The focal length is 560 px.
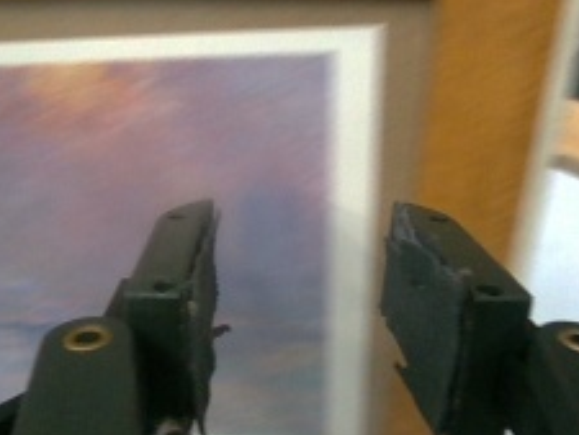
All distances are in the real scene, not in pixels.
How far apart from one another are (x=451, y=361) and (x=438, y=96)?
54 millimetres

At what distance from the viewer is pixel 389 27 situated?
0.093 m

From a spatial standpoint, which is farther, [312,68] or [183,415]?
[312,68]

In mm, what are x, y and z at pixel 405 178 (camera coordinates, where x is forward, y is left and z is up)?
(100, -20, 7)

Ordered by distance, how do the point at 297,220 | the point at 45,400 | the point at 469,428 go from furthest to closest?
the point at 297,220, the point at 469,428, the point at 45,400

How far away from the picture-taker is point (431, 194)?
101mm

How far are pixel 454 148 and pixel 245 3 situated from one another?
0.045m

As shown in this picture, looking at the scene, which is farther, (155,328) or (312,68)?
(312,68)

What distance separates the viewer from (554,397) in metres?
0.064

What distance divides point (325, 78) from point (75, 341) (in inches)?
2.25

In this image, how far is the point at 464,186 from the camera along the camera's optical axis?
0.331 ft

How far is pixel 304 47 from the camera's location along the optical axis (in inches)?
3.64

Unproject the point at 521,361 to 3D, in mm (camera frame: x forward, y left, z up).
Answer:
(74, -30, -19)

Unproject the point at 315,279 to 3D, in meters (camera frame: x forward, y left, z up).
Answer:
(0.108, -0.005, -0.012)

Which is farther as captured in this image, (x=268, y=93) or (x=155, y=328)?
(x=268, y=93)

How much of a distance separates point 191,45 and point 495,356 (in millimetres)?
82

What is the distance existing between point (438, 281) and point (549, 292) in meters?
0.211

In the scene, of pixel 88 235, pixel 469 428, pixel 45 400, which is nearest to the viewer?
pixel 45 400

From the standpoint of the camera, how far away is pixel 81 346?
6.6 centimetres

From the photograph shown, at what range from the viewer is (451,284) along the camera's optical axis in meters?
0.078

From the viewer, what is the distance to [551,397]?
0.064m

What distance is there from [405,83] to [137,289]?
0.061m

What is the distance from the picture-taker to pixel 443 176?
100 millimetres
